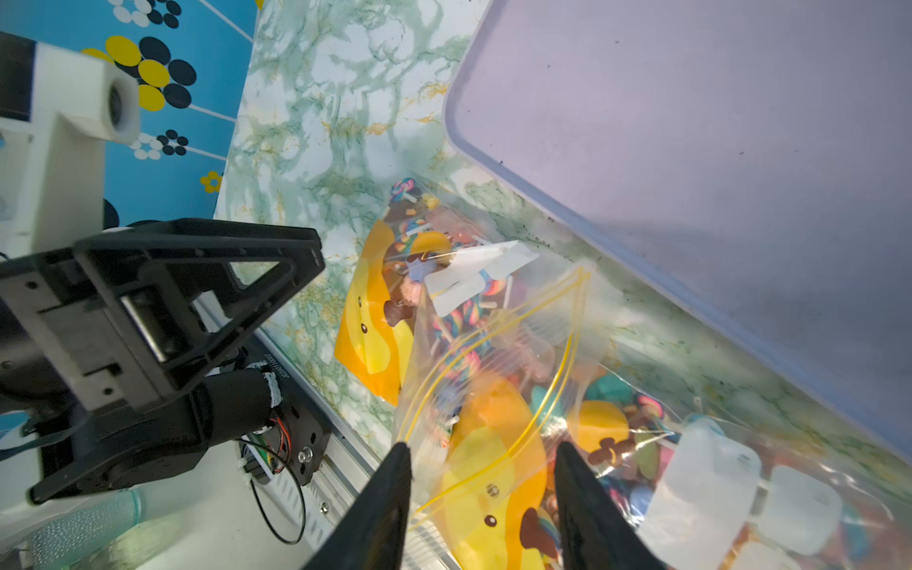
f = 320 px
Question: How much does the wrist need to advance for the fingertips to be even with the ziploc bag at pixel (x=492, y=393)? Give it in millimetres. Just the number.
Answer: 77

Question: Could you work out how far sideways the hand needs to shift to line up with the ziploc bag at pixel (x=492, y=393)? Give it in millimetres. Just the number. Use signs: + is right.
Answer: 10

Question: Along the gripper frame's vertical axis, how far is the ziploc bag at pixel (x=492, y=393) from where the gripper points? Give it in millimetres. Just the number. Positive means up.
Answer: -51

